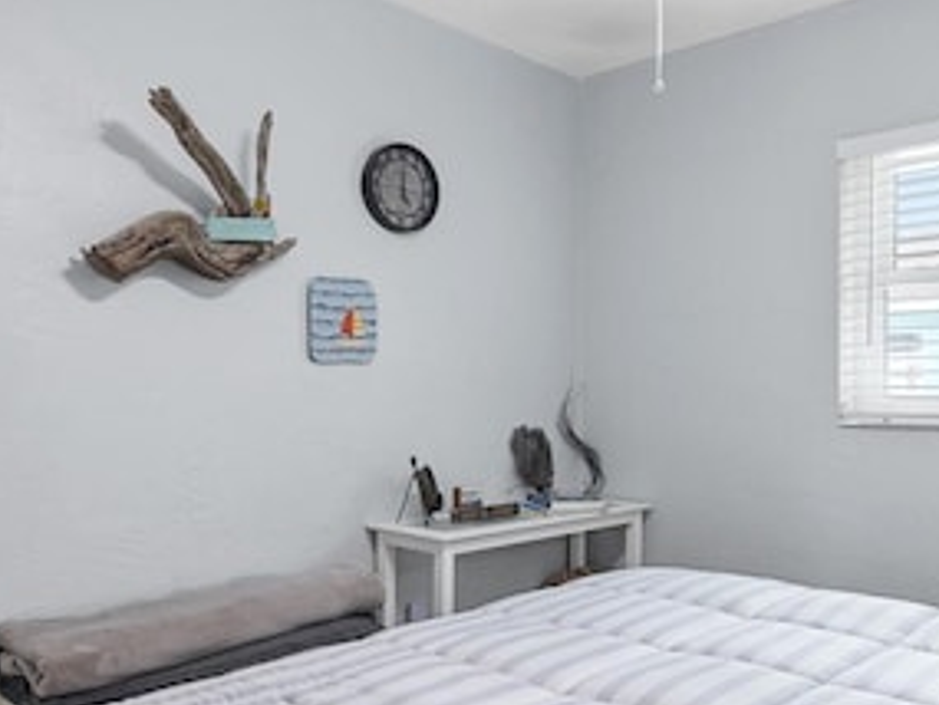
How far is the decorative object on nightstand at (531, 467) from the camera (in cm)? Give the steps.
Edge pixels: (529, 425), (535, 508)
Physical size ≈ 33.1 cm
Size in the image = √((535 − 529)² + (508 − 425)²) = 83 px
Focal length ≈ 920 px
Depth = focal length × physical size ÷ size in the image = 920 × 33.1 ÷ 83 = 366.9 cm
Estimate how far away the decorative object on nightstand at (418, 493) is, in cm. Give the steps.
Edge pixels: (418, 455), (418, 522)
Physical size ≈ 23.3 cm
Size in the image = 522 − 455 = 67 px
Depth = focal length × physical size ÷ size in the image = 920 × 23.3 ÷ 67 = 319.9 cm
